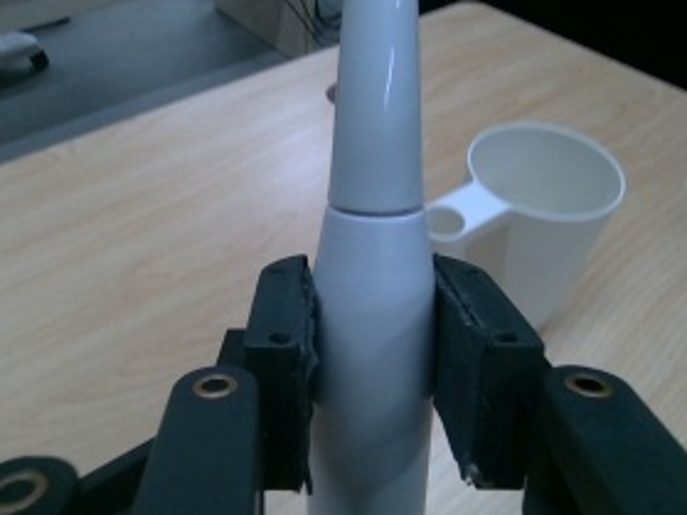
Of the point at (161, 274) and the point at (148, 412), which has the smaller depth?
the point at (148, 412)
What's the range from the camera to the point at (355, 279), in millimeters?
88 mm
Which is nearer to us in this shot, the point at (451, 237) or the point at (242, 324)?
the point at (451, 237)
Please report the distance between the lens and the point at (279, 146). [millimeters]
435 mm
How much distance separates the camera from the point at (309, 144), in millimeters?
437 mm
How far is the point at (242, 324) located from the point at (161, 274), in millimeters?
69 mm
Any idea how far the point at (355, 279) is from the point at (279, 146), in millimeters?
363 mm
